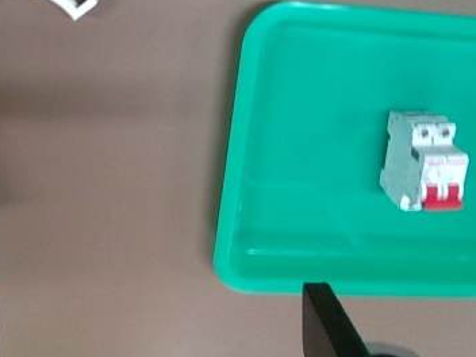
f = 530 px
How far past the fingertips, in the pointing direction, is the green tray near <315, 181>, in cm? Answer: 30.3 cm forward.
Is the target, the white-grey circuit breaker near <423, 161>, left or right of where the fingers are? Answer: Going by the photo, right.
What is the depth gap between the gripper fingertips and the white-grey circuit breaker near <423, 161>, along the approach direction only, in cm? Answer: 23.5 cm or so.
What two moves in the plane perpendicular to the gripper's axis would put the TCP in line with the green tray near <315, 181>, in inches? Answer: Shift 5.2 in right and 1.8 in down.
